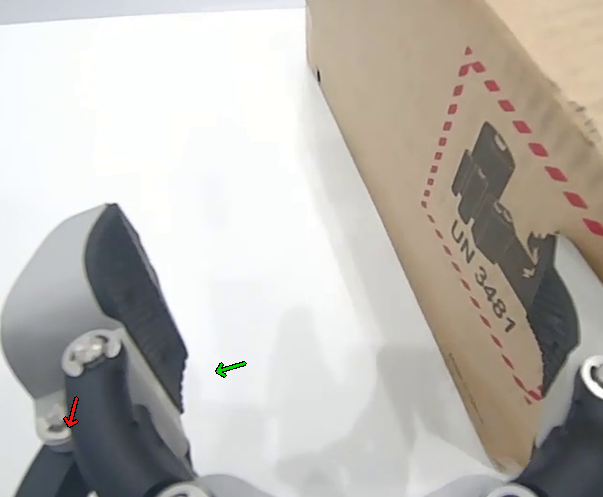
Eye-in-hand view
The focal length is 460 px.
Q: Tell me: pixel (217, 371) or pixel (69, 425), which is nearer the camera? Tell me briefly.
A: Of pixel (217, 371) and pixel (69, 425), the lower depth value goes to pixel (69, 425).
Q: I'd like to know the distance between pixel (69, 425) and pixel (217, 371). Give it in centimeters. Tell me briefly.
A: The real-world distance between pixel (69, 425) and pixel (217, 371) is approximately 15.6 cm.
